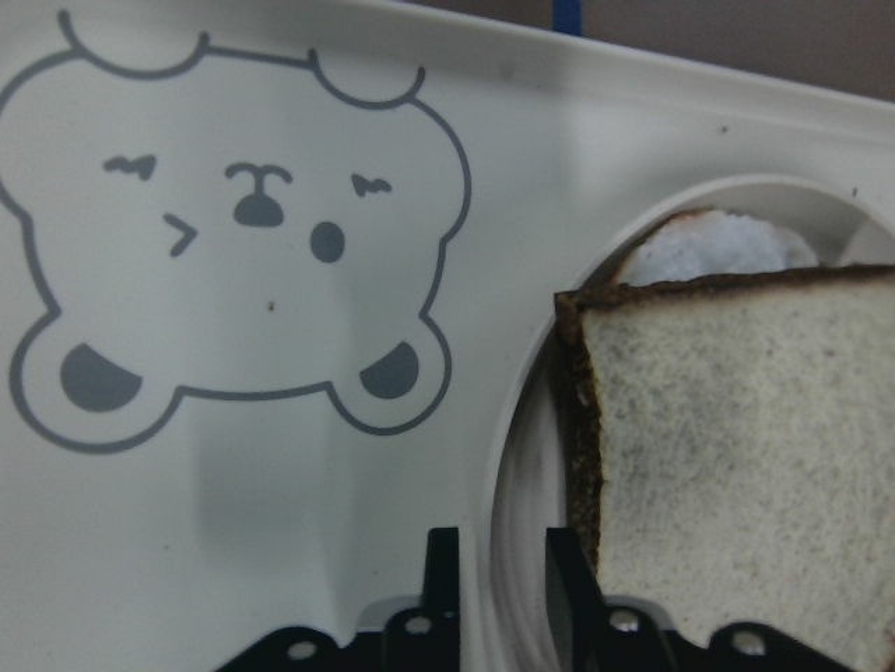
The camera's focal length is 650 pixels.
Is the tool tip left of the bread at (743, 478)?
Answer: yes
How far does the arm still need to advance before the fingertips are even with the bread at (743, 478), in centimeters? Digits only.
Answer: 2.4
